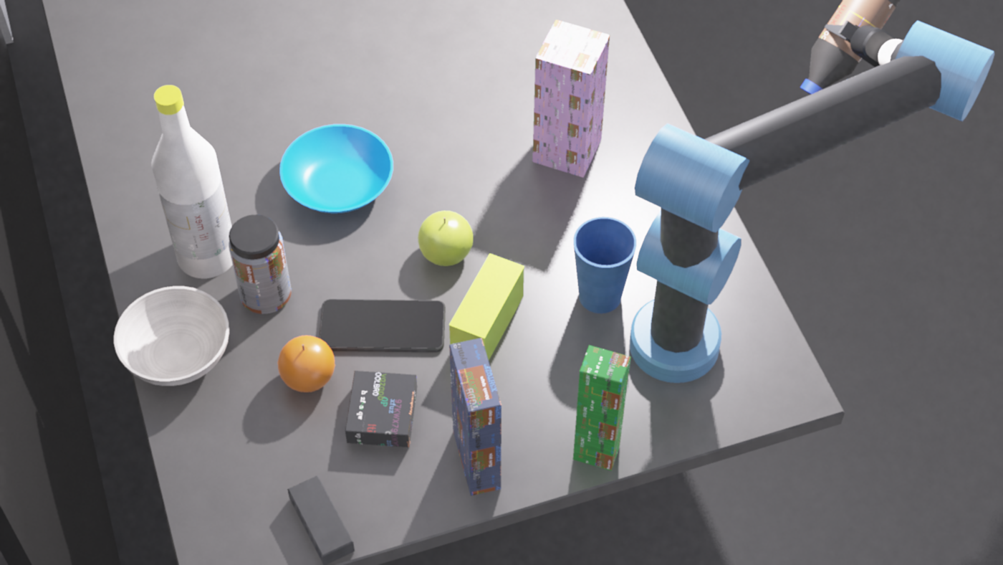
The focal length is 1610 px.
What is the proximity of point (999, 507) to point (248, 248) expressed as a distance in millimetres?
1392

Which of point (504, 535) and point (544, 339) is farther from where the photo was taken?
point (504, 535)

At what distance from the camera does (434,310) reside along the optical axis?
2001 millimetres

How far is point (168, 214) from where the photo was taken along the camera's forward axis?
76.62 inches

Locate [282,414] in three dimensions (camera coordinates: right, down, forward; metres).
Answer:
(-0.261, 0.158, 1.922)

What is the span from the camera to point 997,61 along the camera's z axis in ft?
10.542

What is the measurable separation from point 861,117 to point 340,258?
27.23 inches

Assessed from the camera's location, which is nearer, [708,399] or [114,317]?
[708,399]

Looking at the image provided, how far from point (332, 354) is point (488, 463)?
0.816 ft

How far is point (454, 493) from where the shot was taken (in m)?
1.861

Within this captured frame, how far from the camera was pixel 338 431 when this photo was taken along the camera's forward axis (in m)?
1.909

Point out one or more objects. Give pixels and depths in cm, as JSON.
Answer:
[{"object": "box", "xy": [600, 407], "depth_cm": 177.5}]

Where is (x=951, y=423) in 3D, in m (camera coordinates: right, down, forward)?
(0.761, 0.238, 2.728)

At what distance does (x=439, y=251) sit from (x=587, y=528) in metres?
0.778

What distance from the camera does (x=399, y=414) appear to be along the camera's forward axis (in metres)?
1.889

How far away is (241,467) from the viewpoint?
1880 millimetres

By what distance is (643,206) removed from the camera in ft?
6.911

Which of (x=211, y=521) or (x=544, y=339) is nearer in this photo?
(x=211, y=521)
